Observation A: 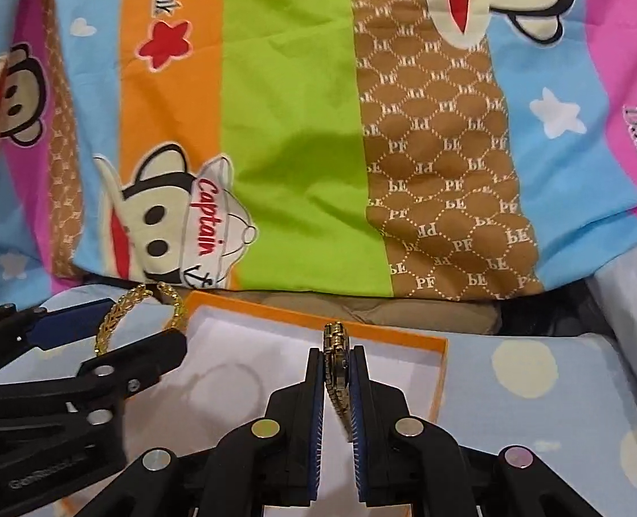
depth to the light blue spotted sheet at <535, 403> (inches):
7
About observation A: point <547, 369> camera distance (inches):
8
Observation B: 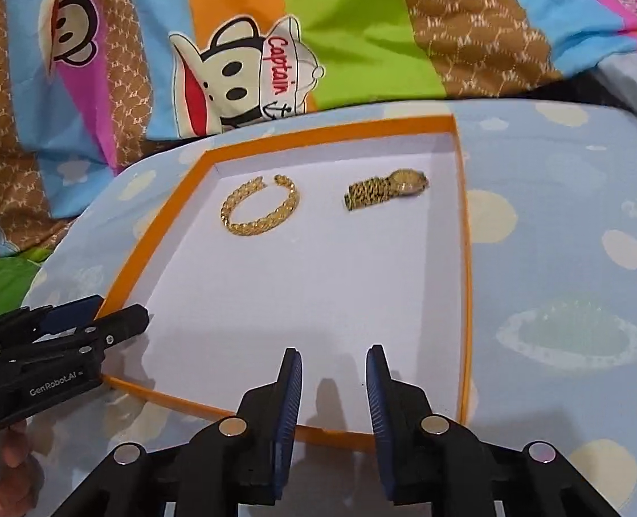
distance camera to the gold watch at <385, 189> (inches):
9
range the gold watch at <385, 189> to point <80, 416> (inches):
10
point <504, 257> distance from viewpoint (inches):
6
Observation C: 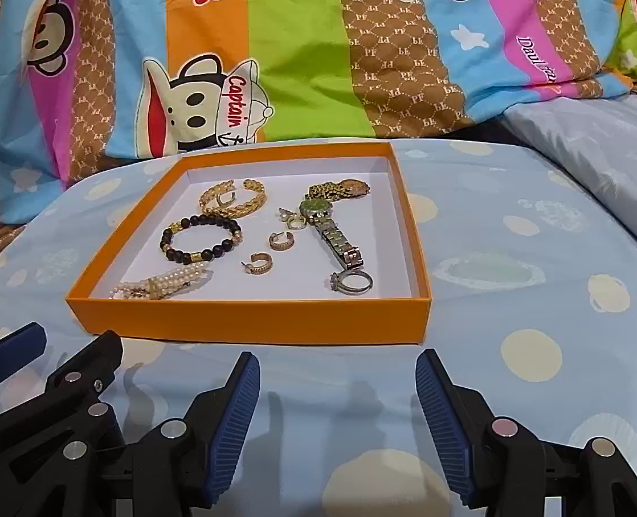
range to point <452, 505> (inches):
4
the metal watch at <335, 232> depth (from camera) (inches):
9
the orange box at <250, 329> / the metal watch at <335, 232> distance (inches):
4
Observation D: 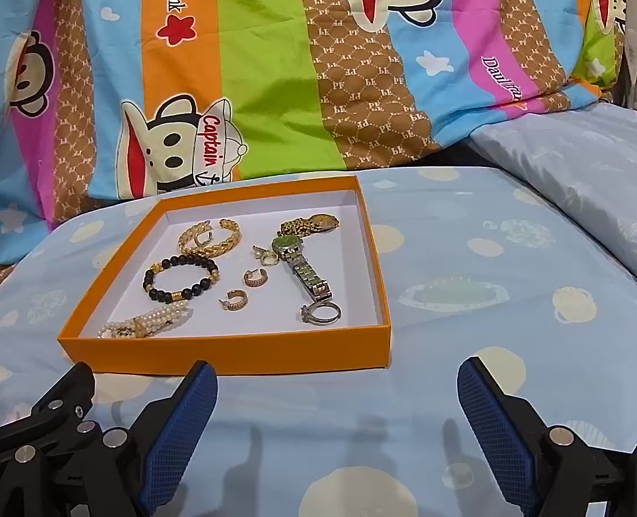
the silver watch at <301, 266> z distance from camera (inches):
10
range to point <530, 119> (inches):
18
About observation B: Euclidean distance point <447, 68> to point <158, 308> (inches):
15
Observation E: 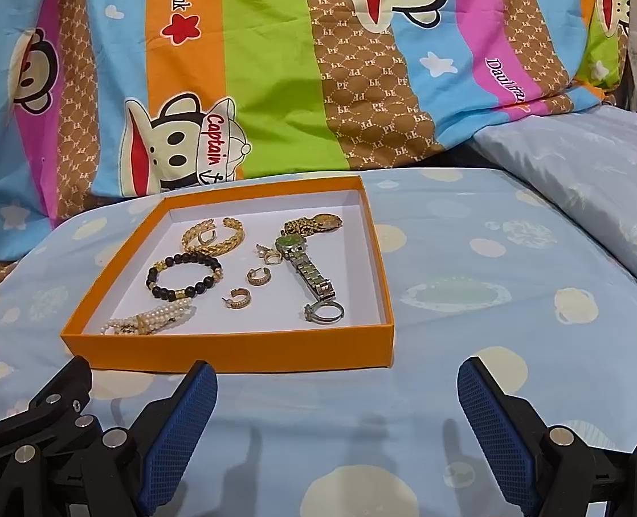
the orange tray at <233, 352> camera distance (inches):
7
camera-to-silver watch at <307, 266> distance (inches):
10
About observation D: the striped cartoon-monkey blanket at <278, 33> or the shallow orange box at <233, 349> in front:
shallow orange box
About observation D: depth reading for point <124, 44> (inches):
17
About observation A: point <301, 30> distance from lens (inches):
12
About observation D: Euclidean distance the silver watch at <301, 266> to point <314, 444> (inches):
5
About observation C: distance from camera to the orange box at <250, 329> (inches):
7
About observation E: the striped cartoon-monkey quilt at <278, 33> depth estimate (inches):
19
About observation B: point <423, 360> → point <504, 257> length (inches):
3
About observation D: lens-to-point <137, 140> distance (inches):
19
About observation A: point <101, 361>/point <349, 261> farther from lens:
point <349, 261>
